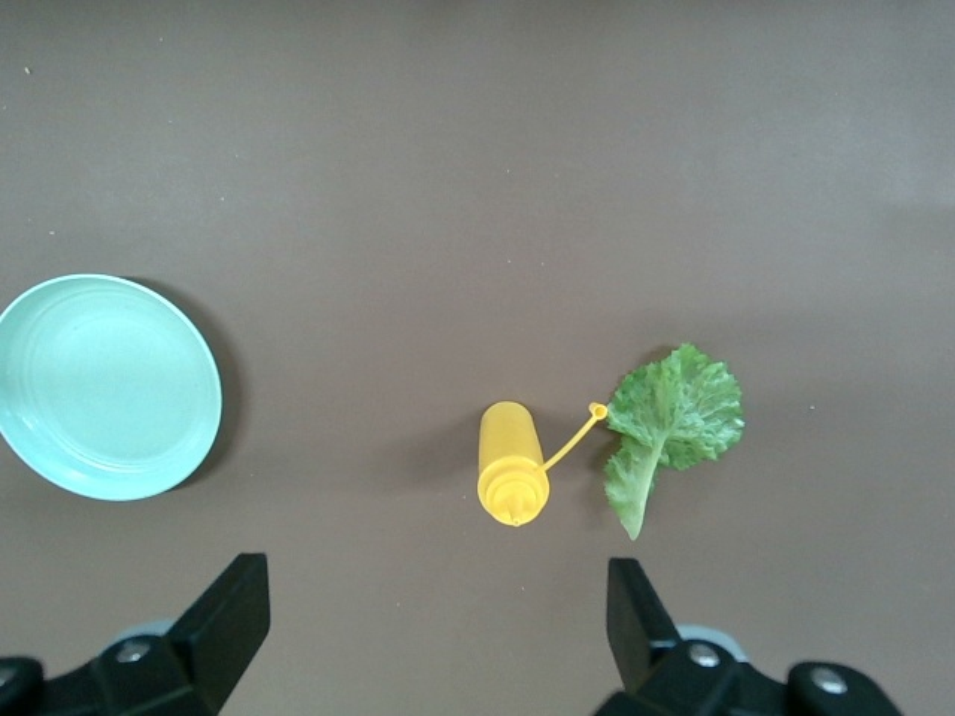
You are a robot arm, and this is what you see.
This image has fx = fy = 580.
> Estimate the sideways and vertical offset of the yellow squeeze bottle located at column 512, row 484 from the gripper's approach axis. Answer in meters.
It's 0.033 meters right and 0.043 meters down in the gripper's frame.
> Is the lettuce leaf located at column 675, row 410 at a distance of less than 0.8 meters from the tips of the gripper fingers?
yes
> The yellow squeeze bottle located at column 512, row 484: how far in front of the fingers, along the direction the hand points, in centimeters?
Around 20.3 centimeters forward.
